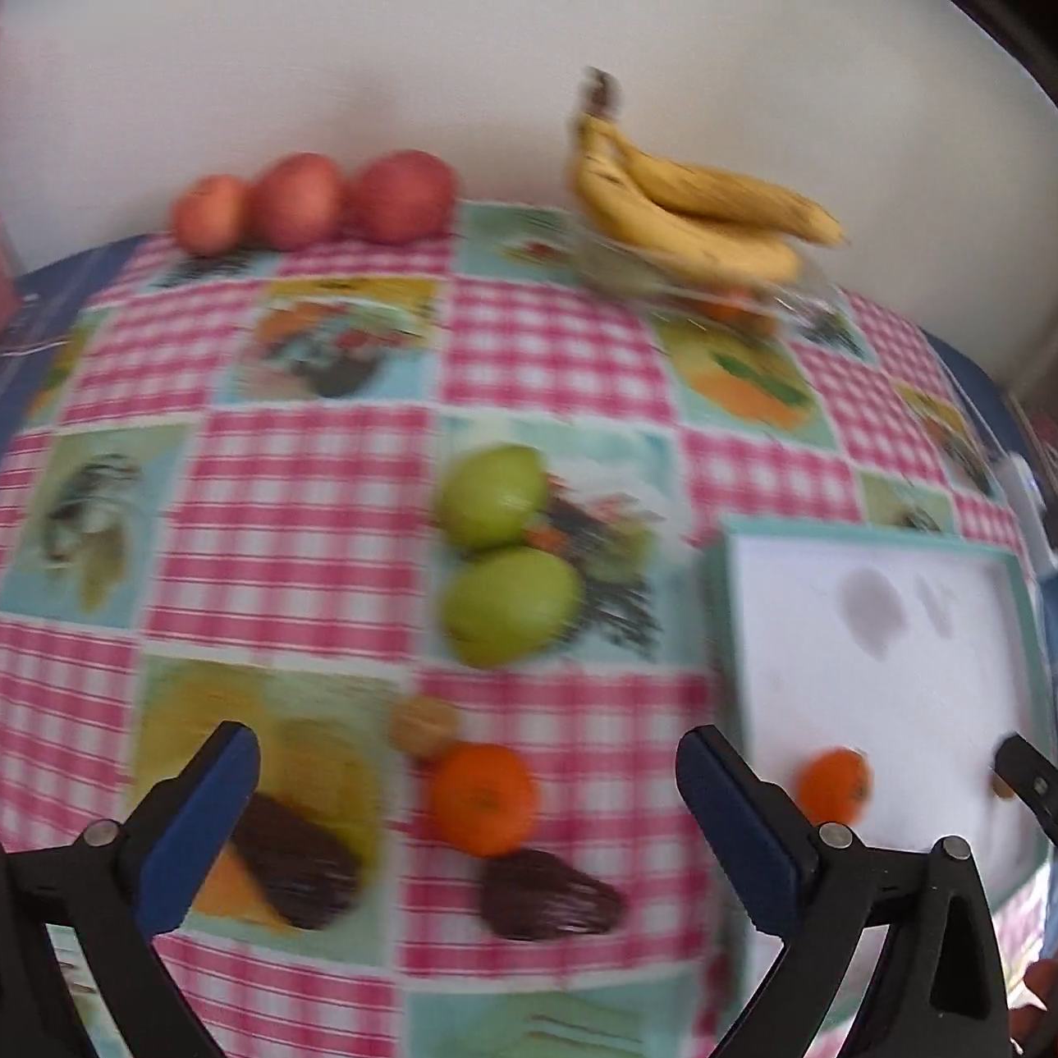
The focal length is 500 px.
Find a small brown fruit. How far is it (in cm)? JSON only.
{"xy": [424, 723], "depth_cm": 16.2}
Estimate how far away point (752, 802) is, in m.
0.07
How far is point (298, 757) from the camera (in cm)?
17.5
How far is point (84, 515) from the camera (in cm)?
21.0
